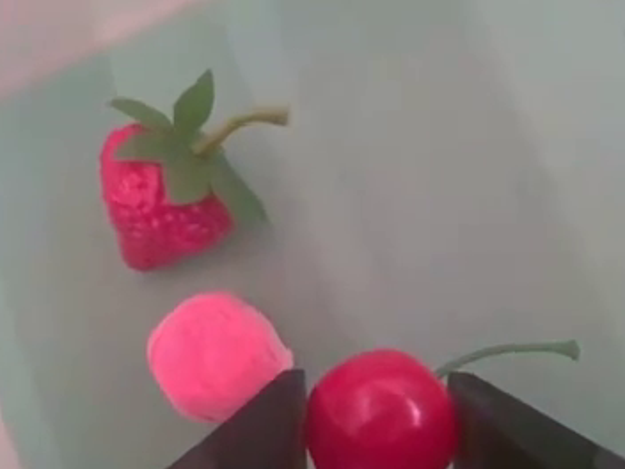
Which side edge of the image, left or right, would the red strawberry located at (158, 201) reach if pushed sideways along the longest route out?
Right.
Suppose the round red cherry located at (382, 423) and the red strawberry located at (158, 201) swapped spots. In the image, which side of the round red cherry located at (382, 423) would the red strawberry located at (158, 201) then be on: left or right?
Right.
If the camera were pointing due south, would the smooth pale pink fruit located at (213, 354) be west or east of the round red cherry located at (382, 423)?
East.
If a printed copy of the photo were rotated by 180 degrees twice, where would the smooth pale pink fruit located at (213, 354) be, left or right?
Left.
